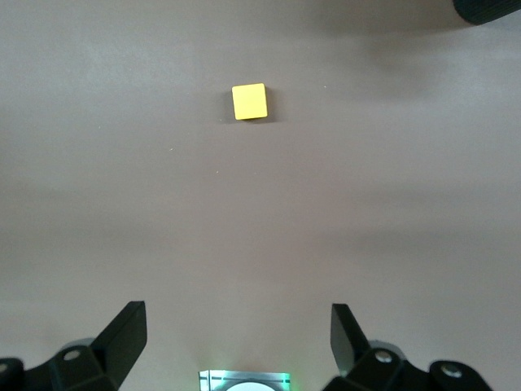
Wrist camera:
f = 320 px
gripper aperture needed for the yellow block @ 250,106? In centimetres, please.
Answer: 4.9 centimetres wide.
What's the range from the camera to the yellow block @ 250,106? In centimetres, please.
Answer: The depth is 48.5 centimetres.
